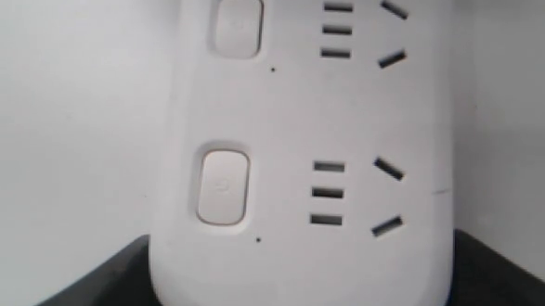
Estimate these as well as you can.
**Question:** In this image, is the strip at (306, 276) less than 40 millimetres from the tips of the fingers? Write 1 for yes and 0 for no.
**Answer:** 1

